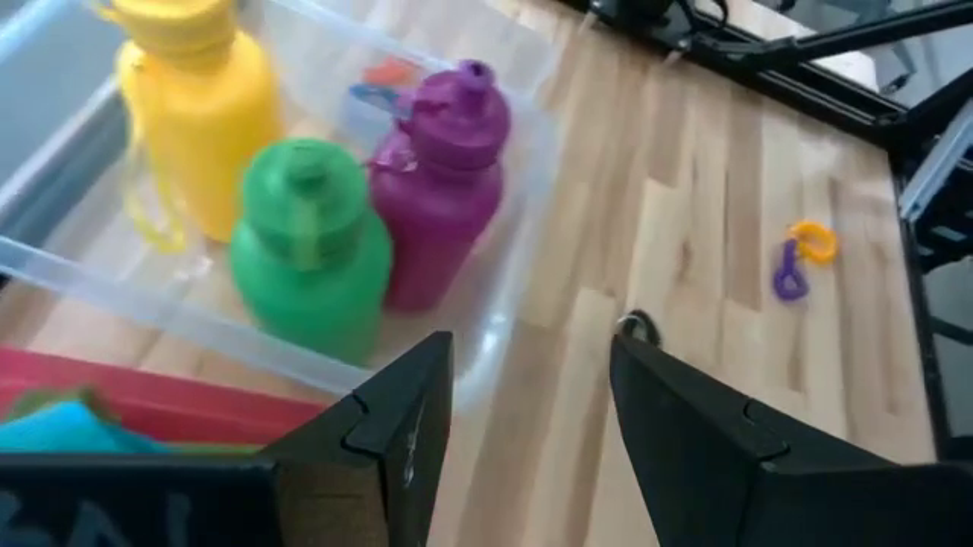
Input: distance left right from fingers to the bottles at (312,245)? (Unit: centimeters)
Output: 7.4 centimeters left to line up with the bottles at (312,245).
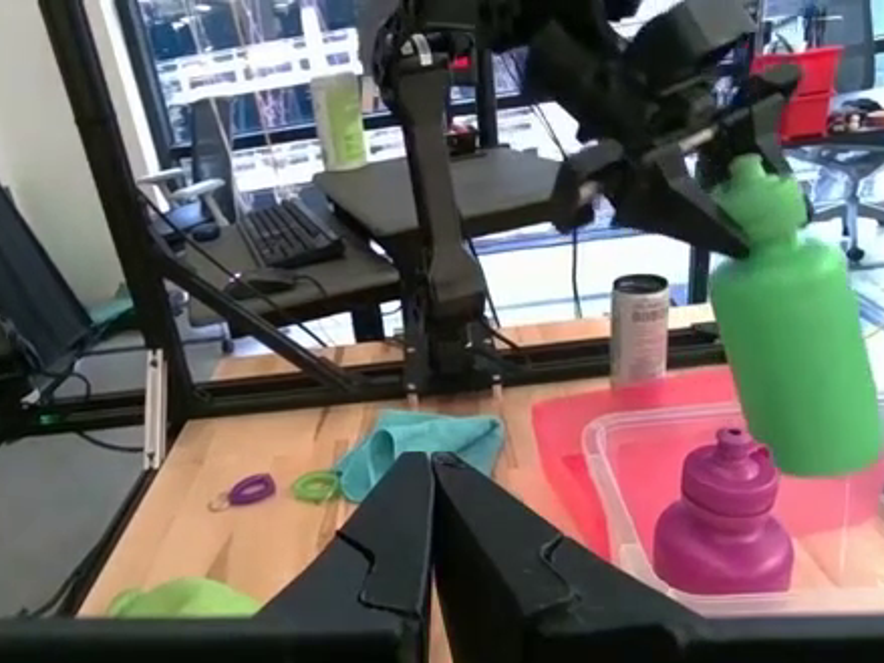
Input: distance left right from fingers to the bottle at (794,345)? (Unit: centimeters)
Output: 22.3 centimeters right to line up with the bottle at (794,345).
